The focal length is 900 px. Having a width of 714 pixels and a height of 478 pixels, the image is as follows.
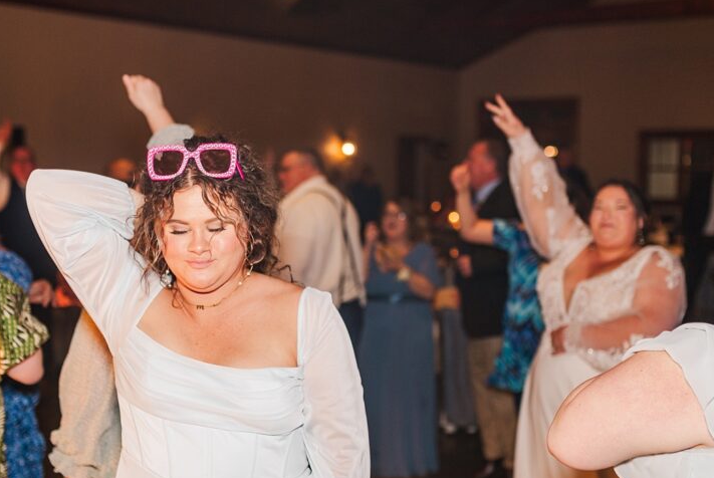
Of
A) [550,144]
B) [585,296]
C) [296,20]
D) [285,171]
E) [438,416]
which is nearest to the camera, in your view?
[585,296]

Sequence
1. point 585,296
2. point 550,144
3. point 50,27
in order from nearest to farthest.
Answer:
point 585,296 < point 50,27 < point 550,144

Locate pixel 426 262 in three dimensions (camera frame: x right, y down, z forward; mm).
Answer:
(353, 121, 4614)

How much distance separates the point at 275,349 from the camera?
149 centimetres

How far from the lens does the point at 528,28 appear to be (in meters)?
13.4

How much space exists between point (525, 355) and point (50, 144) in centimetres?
560

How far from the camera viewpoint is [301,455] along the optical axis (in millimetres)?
1560

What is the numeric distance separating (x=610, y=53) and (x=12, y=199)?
10332 millimetres

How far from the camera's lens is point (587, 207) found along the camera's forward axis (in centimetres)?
361

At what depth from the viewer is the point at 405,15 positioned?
39.5ft

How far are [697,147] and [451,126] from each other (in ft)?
12.1

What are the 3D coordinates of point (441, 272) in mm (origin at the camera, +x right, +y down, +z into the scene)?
(534, 214, 5743)

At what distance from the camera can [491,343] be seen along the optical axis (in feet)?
14.3

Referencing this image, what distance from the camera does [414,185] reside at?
13476 mm

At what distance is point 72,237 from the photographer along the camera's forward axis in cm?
164

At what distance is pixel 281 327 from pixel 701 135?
487 inches

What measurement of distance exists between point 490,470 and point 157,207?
321 cm

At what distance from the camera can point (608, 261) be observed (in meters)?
2.96

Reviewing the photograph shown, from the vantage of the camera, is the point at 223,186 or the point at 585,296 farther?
the point at 585,296

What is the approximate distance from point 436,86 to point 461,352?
9362mm

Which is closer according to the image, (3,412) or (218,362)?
(218,362)

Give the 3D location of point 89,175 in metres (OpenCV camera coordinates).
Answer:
(-0.51, -0.12, 1.70)

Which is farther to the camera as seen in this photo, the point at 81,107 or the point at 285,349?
the point at 81,107
